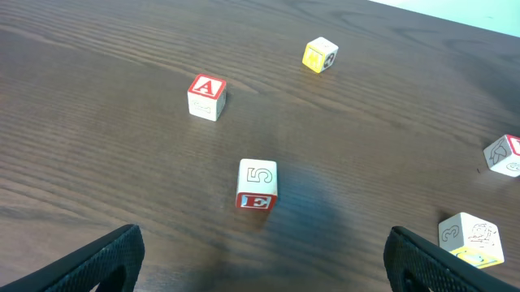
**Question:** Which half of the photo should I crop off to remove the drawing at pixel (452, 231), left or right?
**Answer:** right

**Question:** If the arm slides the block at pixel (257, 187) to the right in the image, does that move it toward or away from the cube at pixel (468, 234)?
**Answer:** toward

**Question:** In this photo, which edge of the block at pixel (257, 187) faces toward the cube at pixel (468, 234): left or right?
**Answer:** right

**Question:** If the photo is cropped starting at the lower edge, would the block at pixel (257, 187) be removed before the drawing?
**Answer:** no

